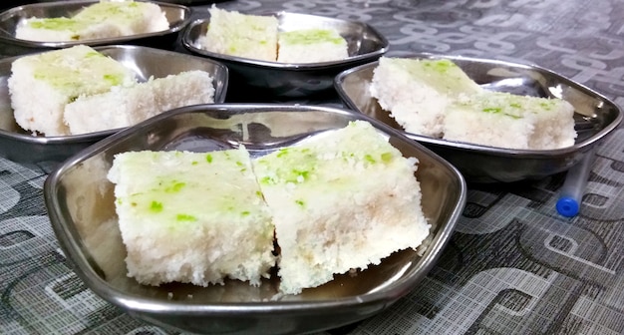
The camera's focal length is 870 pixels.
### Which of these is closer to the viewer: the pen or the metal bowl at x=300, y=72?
pen

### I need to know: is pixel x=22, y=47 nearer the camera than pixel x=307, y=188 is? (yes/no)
No

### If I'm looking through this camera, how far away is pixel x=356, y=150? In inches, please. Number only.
13.6

